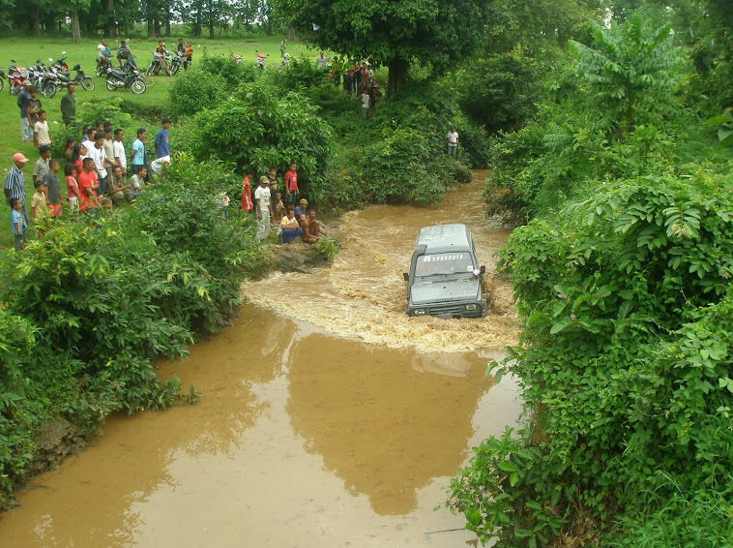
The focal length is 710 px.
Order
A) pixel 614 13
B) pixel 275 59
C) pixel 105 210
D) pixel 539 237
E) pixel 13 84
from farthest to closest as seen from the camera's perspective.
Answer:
pixel 614 13 > pixel 275 59 > pixel 13 84 > pixel 105 210 > pixel 539 237

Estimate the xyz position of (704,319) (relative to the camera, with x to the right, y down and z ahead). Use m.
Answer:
(2.73, 0.36, 5.72)

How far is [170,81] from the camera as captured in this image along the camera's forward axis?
27.4m

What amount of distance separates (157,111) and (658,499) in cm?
2102

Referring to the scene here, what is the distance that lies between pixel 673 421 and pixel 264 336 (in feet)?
28.1

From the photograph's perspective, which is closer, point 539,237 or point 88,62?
point 539,237

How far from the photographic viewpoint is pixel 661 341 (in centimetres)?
586

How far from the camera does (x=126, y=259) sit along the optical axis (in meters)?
11.2

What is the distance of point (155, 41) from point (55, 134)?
1068 inches

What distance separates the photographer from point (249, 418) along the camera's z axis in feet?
33.2

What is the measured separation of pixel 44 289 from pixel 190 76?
15.5 metres

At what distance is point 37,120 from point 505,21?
1783 centimetres

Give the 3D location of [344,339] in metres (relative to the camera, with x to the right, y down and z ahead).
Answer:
(-0.39, 1.16, 12.59)

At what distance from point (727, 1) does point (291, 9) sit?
15160 mm

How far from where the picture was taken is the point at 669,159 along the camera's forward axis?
1112 centimetres

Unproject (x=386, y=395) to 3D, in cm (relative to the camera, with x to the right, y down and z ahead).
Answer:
(29, 180, 1051)

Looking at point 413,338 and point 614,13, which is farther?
point 614,13

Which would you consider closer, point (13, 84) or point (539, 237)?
point (539, 237)

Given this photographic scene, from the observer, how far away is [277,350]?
12406 millimetres

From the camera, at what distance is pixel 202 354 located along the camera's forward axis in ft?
40.3

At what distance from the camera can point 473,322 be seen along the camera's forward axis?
12.6 meters

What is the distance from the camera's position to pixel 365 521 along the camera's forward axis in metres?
7.78

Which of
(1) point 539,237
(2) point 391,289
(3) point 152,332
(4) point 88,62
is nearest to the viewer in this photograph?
(1) point 539,237
